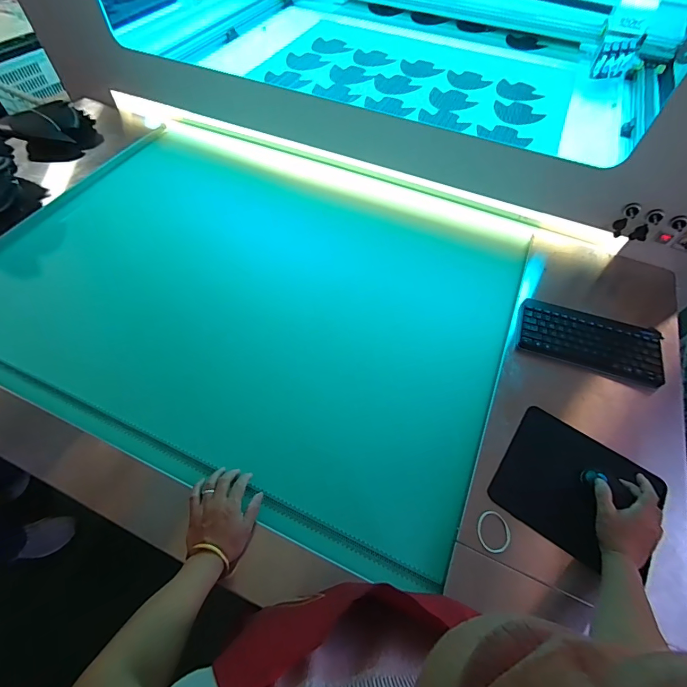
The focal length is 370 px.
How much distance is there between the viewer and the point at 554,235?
1028mm

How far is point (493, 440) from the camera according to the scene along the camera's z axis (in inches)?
26.89

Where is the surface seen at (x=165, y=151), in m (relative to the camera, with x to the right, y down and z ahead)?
(-0.595, -0.643, 1.240)

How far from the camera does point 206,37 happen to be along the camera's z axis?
1696 millimetres

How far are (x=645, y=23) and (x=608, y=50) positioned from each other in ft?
0.479

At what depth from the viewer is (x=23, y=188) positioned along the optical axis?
41.70 inches

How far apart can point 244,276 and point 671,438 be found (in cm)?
120.7

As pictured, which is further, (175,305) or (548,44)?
(548,44)

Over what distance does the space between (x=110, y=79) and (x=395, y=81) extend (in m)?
1.072

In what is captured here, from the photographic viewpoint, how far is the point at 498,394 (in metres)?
0.732

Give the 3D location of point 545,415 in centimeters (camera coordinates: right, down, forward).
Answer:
(39.4, 14.0, 72.1)

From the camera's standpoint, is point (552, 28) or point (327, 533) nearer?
point (327, 533)

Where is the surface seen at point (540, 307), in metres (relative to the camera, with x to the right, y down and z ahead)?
(0.444, -0.082, 0.835)

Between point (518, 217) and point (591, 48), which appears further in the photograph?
point (591, 48)

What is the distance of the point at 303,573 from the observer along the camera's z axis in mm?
579

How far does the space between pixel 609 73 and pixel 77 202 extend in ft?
6.436

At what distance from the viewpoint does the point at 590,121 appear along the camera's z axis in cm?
151.8

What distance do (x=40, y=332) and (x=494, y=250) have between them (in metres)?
1.189

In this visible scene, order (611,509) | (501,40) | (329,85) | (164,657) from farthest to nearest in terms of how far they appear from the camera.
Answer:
(501,40) > (329,85) > (611,509) > (164,657)

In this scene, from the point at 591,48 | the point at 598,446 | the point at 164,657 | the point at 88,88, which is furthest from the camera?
the point at 591,48

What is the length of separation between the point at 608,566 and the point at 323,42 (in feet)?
7.270

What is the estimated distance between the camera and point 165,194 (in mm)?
1259

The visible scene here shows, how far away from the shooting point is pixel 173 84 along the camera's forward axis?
128.4 cm
